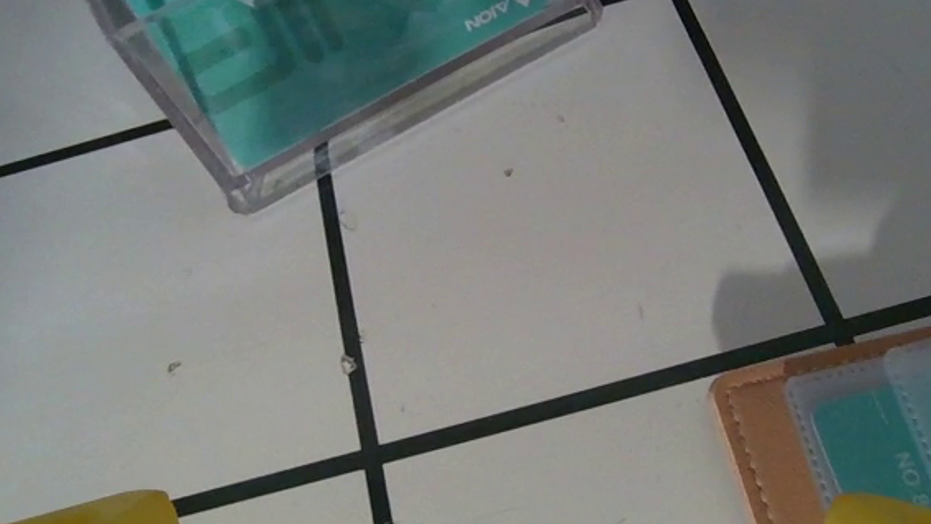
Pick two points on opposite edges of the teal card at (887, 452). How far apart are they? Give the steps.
Actual size ≈ 1.6 cm
Edges: (834, 475), (916, 441)
Size in the image = √((916 - 834)² + (475 - 441)²) = 89 px
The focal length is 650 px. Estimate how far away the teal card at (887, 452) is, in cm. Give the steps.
Distance = focal length × actual size / size in the image = 650 × 1.6 / 89 = 11.7 cm
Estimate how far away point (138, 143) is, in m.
0.17
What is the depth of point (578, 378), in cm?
13.5
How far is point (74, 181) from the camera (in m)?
0.17
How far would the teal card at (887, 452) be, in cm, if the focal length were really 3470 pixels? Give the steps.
Distance = focal length × actual size / size in the image = 3470 × 1.6 / 89 = 62.4 cm
